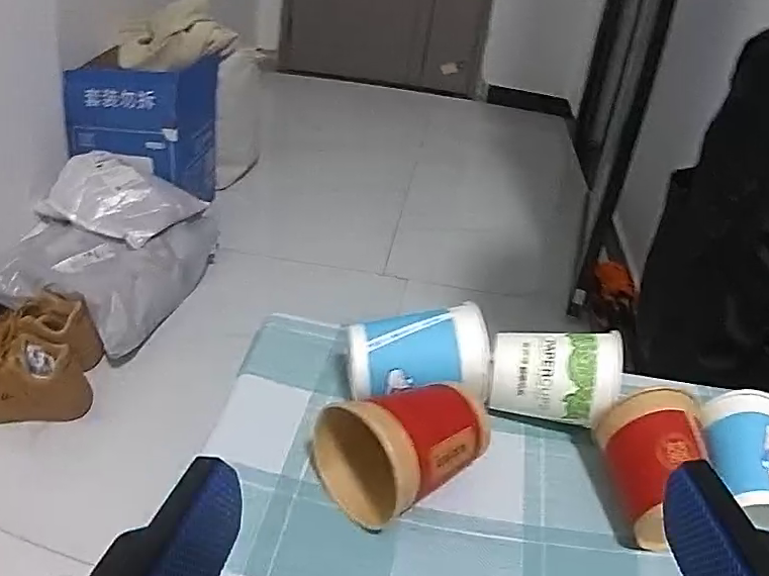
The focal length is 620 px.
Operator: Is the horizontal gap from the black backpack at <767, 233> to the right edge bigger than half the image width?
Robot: no
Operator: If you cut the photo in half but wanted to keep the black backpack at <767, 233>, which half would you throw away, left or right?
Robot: left
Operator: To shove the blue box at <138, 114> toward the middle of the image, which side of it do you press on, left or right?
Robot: left
